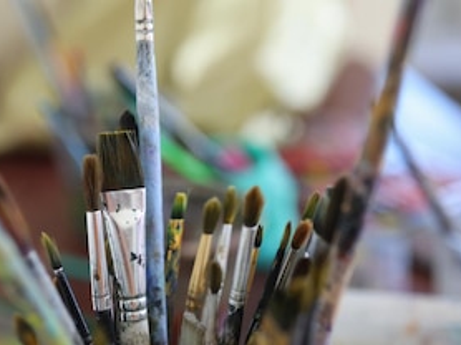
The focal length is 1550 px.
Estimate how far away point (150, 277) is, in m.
0.538
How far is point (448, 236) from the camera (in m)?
0.781
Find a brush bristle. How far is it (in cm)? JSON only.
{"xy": [4, 208], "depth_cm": 52.6}
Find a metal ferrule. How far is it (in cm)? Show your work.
Position in the image: (128, 239)
Endpoints: (123, 189), (131, 297)
Apparent size = sqrt((131 - 123)^2 + (297 - 189)^2) = 108 px
True size: about 3.7 cm
Distance from the camera = focal length * true size / apparent size = 1550 * 3.7 / 108 = 53.1 cm
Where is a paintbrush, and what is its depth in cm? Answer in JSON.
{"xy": [20, 234], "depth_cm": 53.3}
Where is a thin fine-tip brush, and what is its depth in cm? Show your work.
Position in the image: (173, 251)
Endpoints: (169, 325), (178, 193)
Apparent size = sqrt((178 - 169)^2 + (325 - 193)^2) = 132 px
True size: about 4.7 cm
Distance from the camera = focal length * true size / apparent size = 1550 * 4.7 / 132 = 55.2 cm
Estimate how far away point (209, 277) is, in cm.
55.0
